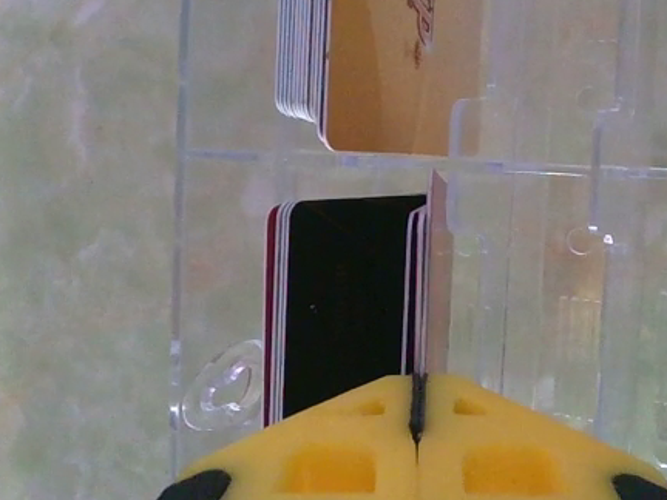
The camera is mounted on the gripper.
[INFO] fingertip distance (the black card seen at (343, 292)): 2.8 cm
